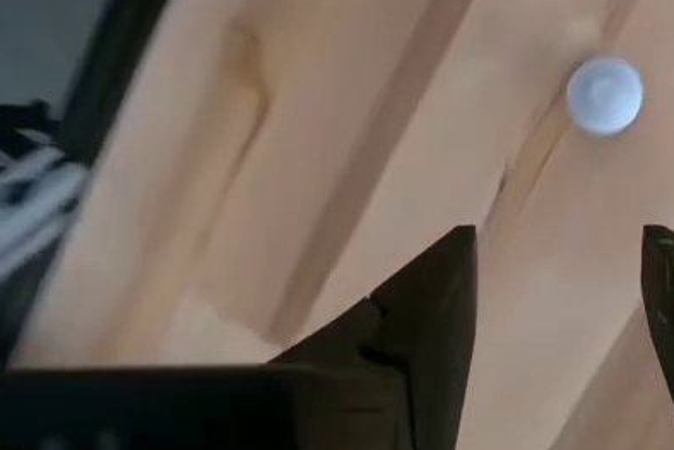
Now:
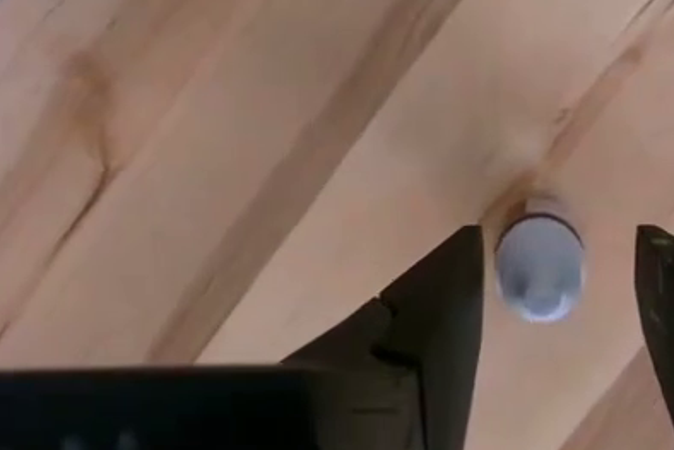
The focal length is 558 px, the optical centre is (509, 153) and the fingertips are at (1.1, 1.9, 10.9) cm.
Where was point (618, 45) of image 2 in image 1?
out of view
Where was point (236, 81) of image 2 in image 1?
[350, 13]
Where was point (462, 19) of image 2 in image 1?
out of view
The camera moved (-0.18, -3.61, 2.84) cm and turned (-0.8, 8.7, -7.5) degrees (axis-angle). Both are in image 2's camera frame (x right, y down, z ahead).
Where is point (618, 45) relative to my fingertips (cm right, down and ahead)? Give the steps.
Match in image 1: out of view, so can't triangulate
Depth by eye ≈ 13.5 cm
Right of the camera = (x − centre x) × depth ÷ focal length = (618 − 509) × 13.5 ÷ 558 = 2.6 cm
Down from the camera = (y − centre y) × depth ÷ focal length = (45 − 153) × 13.5 ÷ 558 = -2.6 cm
From the fingertips = (right, down, depth) − fingertips = (2.6, -2.6, 13.5) − (1.1, 1.9, 10.9) = (1.5, -4.5, 2.6) cm
If I closed now, would that point be between the fingertips? no
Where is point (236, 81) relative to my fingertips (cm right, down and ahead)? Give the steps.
Match in image 1: (350, 13)
Lens distortion: small
Corrected for the turn = (350, 13) rotated by (0.8, -8.7, 7.5) degrees = (275, -30)
Parallax in y = -30 − 81 = -111 px
Pixels from centre = -30 − 153 = -183 px
Depth = (focal length × move down − pixels from centre × move ahead) ÷ parallax = (558 × (-3.61) − (-183) × 2.84) ÷ (-111) = (-2014.38 − (-519.72)) ÷ (-111) = -1494.66 ÷ (-111) = 13.5 cm
Right of the camera = (x − centre x) × depth ÷ focal length = (236 − 509) × 13.5 ÷ 558 = -6.6 cm
Down from the camera = (y − centre y) × depth ÷ focal length = (81 − 153) × 13.5 ÷ 558 = -1.7 cm
From the fingertips = (right, down, depth) − fingertips = (-6.6, -1.7, 13.5) − (1.1, 1.9, 10.9) = (-7.7, -3.6, 2.6) cm
If I closed now, would that point be between the fingertips? no
